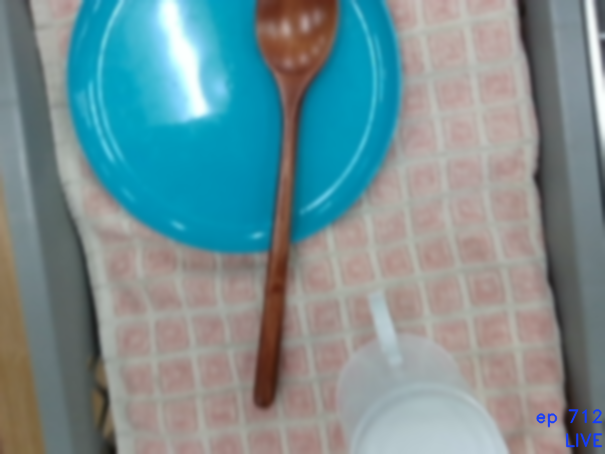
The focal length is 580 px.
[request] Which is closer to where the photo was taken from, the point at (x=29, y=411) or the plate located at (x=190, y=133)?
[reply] plate located at (x=190, y=133)
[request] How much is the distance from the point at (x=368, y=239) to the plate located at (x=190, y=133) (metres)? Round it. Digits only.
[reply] 0.11
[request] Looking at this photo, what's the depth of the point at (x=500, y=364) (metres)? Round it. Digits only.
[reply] 0.32
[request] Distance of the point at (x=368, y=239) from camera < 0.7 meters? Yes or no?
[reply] yes
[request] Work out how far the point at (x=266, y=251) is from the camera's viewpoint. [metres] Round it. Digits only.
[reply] 0.32
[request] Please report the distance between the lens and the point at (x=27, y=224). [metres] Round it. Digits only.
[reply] 0.30
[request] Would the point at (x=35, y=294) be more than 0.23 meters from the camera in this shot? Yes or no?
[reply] yes
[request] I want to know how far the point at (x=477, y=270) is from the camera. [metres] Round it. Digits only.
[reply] 0.31
